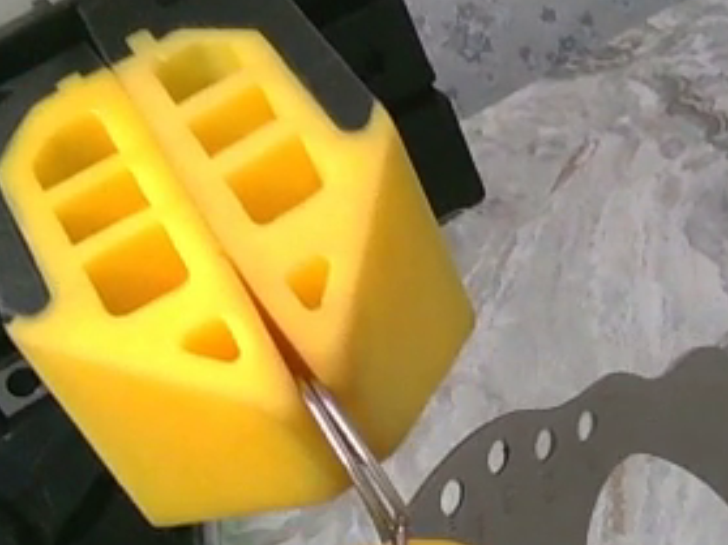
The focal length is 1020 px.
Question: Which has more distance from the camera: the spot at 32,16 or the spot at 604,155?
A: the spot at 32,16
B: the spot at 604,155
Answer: B

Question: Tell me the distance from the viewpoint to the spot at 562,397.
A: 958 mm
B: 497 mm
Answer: B

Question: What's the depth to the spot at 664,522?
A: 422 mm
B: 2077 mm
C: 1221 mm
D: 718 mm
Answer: A

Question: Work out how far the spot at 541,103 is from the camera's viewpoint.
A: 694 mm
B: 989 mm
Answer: A

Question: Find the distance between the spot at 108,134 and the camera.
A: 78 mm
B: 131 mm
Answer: B

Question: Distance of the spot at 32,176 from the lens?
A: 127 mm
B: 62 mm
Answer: A

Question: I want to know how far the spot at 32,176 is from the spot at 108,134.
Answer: 11 mm.

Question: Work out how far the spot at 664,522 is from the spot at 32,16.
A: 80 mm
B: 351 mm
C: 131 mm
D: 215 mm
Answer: B

